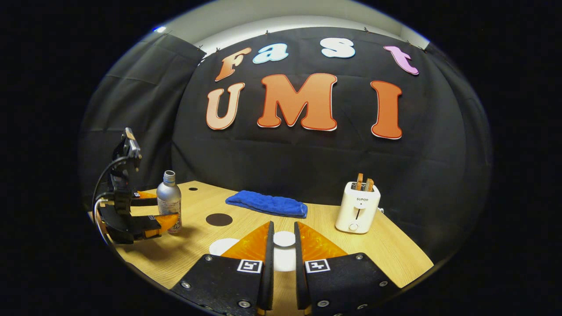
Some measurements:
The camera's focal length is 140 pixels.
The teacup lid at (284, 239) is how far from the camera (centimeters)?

~11.3 cm.

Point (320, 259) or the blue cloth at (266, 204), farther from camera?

The blue cloth at (266, 204).

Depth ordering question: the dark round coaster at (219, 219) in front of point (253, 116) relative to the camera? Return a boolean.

True

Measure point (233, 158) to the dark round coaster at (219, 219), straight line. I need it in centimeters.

~40.0 cm.

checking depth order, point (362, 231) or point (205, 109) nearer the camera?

Point (362, 231).

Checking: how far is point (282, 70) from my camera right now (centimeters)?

~59.2 cm.

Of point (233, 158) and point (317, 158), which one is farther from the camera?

Point (233, 158).

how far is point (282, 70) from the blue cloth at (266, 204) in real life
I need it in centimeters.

~75.4 cm.

